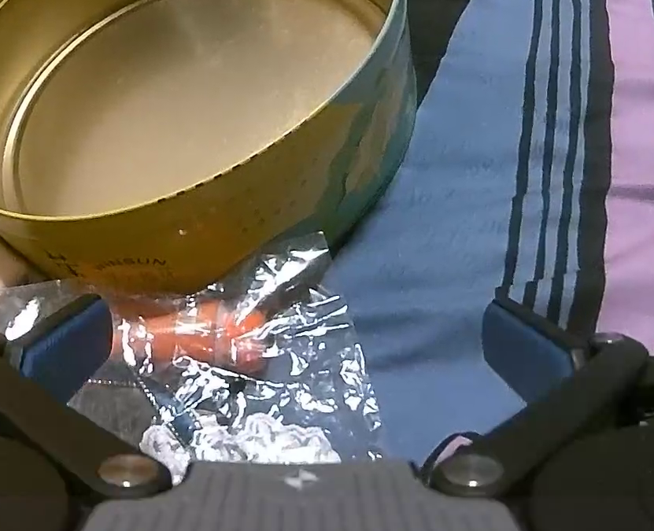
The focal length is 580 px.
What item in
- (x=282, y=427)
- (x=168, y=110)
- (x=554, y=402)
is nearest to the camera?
(x=554, y=402)

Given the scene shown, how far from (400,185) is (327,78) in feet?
0.291

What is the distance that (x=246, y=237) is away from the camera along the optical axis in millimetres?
245

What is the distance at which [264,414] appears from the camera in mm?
229

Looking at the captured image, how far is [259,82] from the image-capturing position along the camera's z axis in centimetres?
34.3

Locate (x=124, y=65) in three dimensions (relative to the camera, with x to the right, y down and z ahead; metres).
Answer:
(-0.140, -0.135, 0.370)

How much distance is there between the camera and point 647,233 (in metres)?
0.249

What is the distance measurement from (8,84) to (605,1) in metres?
0.408

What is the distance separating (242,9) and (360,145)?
0.638ft

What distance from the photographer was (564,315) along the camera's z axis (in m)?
0.236

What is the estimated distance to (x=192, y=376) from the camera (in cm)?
23.1

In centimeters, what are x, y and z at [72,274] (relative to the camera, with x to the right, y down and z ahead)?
(-11.7, 0.7, 25.4)

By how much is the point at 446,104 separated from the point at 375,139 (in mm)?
74

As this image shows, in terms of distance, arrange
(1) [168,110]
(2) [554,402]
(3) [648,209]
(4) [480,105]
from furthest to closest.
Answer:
1. (1) [168,110]
2. (4) [480,105]
3. (3) [648,209]
4. (2) [554,402]

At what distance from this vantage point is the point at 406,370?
0.797 ft

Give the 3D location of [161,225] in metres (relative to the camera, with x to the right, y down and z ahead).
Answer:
(-0.063, -0.014, 0.219)

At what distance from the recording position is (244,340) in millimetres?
243

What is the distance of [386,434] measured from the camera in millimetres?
231

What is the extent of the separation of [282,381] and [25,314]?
0.119m

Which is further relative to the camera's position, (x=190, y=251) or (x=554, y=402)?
(x=190, y=251)

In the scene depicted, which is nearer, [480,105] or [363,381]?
[363,381]

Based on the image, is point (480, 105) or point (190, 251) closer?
point (190, 251)

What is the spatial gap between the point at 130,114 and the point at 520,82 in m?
0.238
